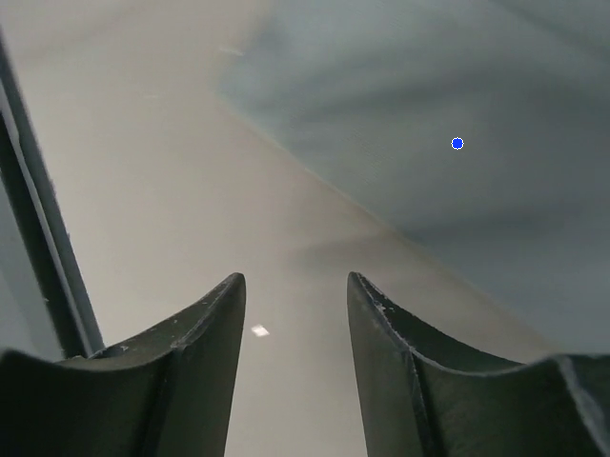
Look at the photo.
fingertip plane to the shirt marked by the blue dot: 41mm.
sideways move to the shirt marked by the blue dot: Right: 64mm.
